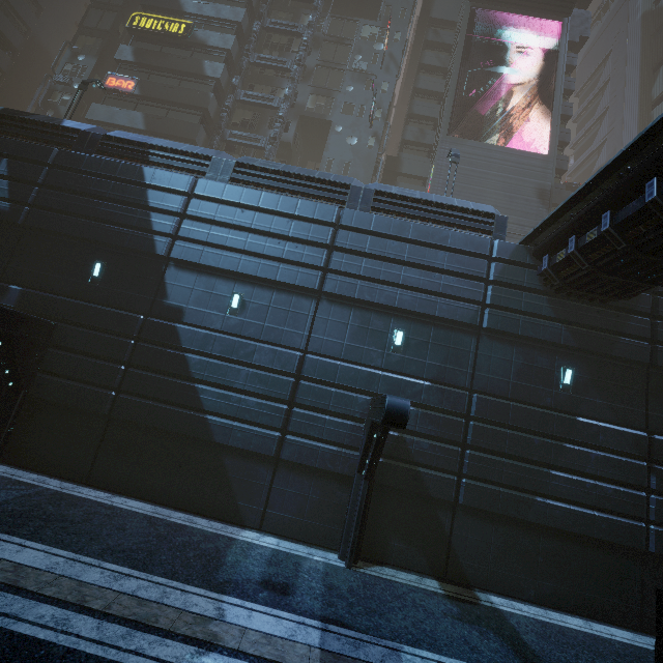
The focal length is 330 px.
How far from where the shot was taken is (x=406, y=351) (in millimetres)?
11953

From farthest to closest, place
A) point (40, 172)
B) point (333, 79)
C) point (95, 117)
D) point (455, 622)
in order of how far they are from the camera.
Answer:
point (333, 79) → point (95, 117) → point (40, 172) → point (455, 622)

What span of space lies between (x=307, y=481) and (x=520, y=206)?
1008 inches

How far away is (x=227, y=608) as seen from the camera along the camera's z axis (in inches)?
263

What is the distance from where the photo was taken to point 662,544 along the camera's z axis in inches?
408

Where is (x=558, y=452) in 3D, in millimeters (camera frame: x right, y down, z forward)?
(7529, 3996, 10977)

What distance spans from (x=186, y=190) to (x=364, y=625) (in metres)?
14.9

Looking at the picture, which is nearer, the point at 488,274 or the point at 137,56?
the point at 488,274

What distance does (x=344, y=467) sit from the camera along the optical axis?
10891 millimetres

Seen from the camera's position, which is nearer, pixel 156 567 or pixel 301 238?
pixel 156 567

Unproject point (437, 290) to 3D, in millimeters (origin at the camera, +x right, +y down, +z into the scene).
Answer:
(3921, -1511, 12242)

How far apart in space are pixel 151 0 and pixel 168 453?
3787cm

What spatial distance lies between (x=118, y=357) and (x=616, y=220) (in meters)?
15.9

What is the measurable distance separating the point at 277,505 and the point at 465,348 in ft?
27.6

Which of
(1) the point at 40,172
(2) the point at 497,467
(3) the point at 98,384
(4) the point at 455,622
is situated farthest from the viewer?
(1) the point at 40,172

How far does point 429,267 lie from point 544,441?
7.12 m

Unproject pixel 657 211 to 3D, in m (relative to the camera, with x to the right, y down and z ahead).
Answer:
(7.66, -2.81, 7.79)

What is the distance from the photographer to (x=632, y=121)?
1821 inches

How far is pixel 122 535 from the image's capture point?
335 inches

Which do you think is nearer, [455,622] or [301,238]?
[455,622]

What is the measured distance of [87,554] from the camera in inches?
289

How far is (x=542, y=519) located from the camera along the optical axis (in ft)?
34.5

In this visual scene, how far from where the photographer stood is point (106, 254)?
12.8 m
